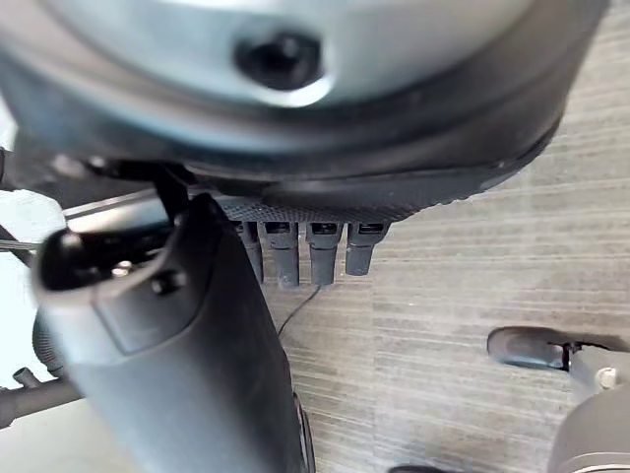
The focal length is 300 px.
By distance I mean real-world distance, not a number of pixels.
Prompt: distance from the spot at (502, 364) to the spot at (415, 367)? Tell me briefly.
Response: About 17.7 cm.

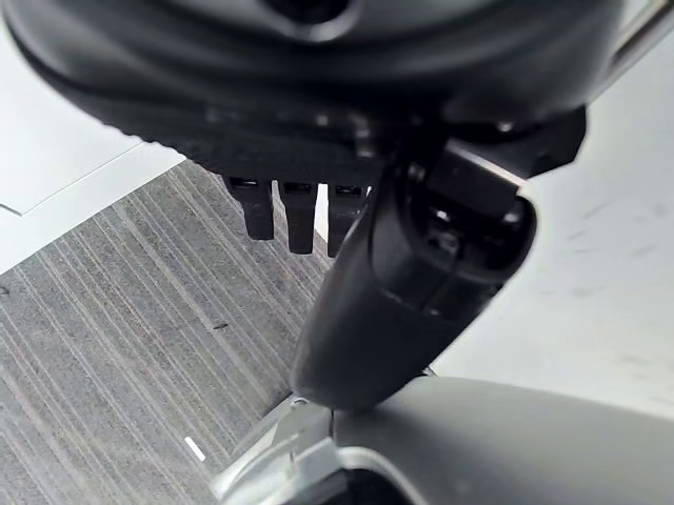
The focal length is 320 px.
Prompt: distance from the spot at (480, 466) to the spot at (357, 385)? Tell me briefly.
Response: About 3.4 cm.

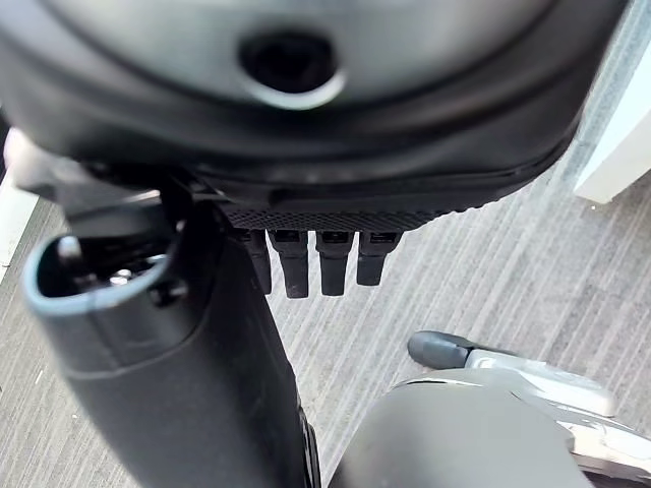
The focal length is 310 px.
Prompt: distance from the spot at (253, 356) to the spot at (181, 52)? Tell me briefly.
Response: About 5.5 cm.

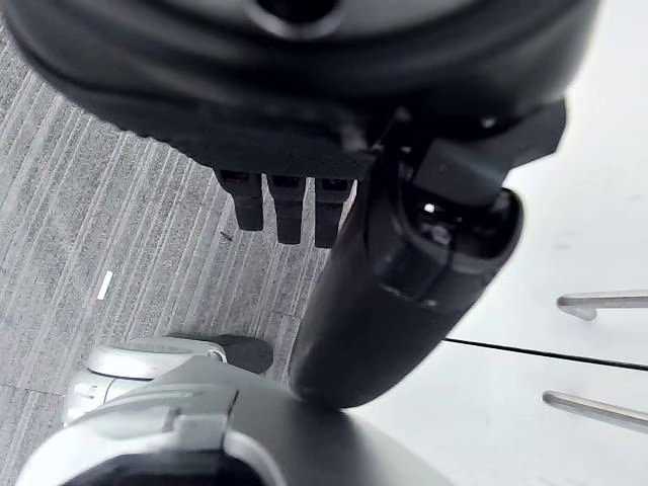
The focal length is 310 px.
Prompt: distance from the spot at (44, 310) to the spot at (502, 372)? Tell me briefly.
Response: About 70.0 cm.

